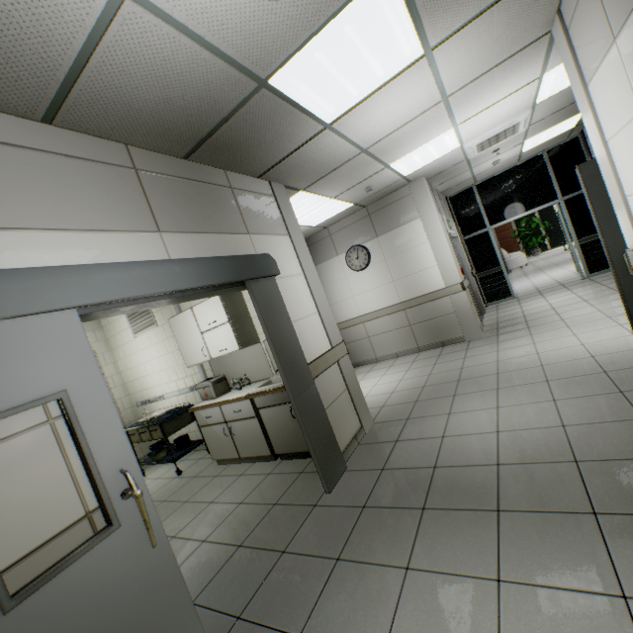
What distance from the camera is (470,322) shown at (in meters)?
6.15

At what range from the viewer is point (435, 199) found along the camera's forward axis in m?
6.74

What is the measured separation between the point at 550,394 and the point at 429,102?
10.8ft

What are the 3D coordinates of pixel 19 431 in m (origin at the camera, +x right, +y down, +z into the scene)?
(-1.36, 0.53, 1.45)

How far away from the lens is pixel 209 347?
14.6 ft

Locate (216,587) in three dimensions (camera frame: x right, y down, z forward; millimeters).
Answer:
(-742, 1998, 2338)

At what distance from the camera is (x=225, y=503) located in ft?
11.5

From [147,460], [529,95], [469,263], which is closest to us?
[529,95]

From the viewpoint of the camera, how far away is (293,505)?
2980 millimetres

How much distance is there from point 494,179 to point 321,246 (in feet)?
16.3

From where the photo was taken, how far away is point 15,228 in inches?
65.4

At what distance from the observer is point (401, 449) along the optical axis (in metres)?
3.25

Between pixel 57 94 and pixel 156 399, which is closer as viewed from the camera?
pixel 57 94

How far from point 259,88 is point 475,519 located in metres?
3.33

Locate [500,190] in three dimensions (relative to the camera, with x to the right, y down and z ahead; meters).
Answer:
(4.79, -3.28, 8.23)

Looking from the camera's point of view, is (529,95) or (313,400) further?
(529,95)

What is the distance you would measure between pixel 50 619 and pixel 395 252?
6.49m

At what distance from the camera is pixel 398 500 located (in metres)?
2.52

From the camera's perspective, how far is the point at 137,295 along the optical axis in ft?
6.44

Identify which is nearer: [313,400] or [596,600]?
[596,600]

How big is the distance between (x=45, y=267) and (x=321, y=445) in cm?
253

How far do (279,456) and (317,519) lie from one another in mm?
1482

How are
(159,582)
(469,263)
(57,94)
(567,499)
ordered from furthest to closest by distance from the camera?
(469,263)
(567,499)
(57,94)
(159,582)
